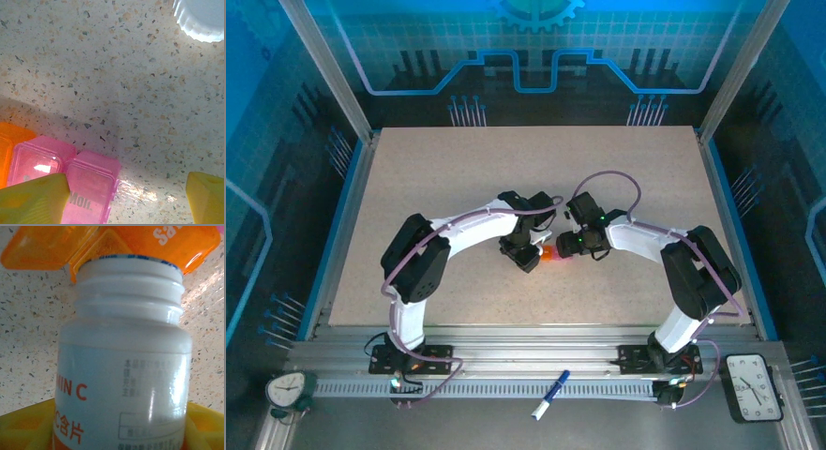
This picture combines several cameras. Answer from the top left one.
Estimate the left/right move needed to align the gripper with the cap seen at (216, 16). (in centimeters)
Roughly 4.1 cm right.
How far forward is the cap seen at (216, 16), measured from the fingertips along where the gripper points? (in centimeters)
2.6 cm along the approach axis.
